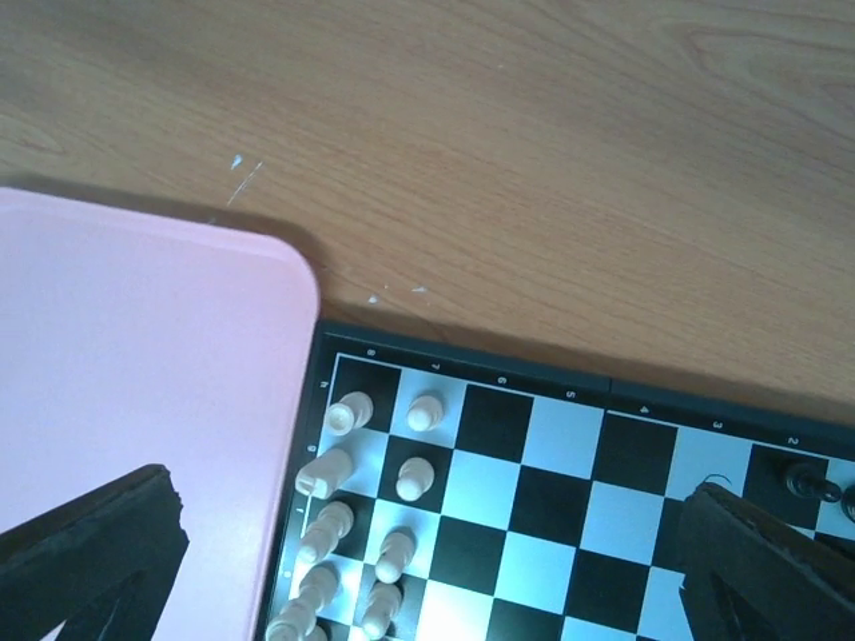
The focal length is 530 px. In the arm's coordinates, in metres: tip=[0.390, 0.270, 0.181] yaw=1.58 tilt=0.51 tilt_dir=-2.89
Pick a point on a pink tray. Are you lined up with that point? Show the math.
Pink tray: at (155, 334)
Spot straight below the gripper: (478, 407)
Error right in the image ≈ -0.175 m
Error up in the image ≈ 0.034 m
Image right, in the arm's axes = (cos(yaw), sin(yaw)) = (cos(1.58), sin(1.58)) = (-0.009, 1.000)
Image up, in the arm's axes = (-sin(yaw), cos(yaw)) = (-1.000, -0.009)
Move = error right × image right + error up × image up = -0.175 × (-0.009, 1.000) + 0.034 × (-1.000, -0.009) = (-0.032, -0.175) m
Target = tip + move = (0.390, 0.270) + (-0.032, -0.175) = (0.358, 0.095) m
Distance to move = √((-0.032)² + (-0.175)²) = 0.178 m
Lined up (within 0.02 m)? 0.178 ≥ 0.02, so no
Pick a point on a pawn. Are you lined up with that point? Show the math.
Pawn: at (417, 473)
Spot straight below the gripper: (478, 407)
Error right in the image ≈ -0.026 m
Error up in the image ≈ -0.028 m
Image right, in the arm's axes = (cos(yaw), sin(yaw)) = (cos(1.58), sin(1.58)) = (-0.009, 1.000)
Image up, in the arm's axes = (-sin(yaw), cos(yaw)) = (-1.000, -0.009)
Move = error right × image right + error up × image up = -0.026 × (-0.009, 1.000) + (-0.028) × (-1.000, -0.009) = (0.028, -0.026) m
Target = tip + move = (0.390, 0.270) + (0.028, -0.026) = (0.418, 0.244) m
Distance to move = √(0.028² + (-0.026)²) = 0.038 m
Lined up (within 0.02 m)? 0.038 ≥ 0.02, so no
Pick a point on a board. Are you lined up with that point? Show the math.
Board: at (548, 517)
Spot straight below the gripper: (478, 407)
Error right in the image ≈ 0.033 m
Error up in the image ≈ -0.049 m
Image right, in the arm's axes = (cos(yaw), sin(yaw)) = (cos(1.58), sin(1.58)) = (-0.009, 1.000)
Image up, in the arm's axes = (-sin(yaw), cos(yaw)) = (-1.000, -0.009)
Move = error right × image right + error up × image up = 0.033 × (-0.009, 1.000) + (-0.049) × (-1.000, -0.009) = (0.049, 0.033) m
Target = tip + move = (0.390, 0.270) + (0.049, 0.033) = (0.439, 0.303) m
Distance to move = √(0.049² + 0.033²) = 0.059 m
Lined up (within 0.02 m)? 0.059 ≥ 0.02, so no
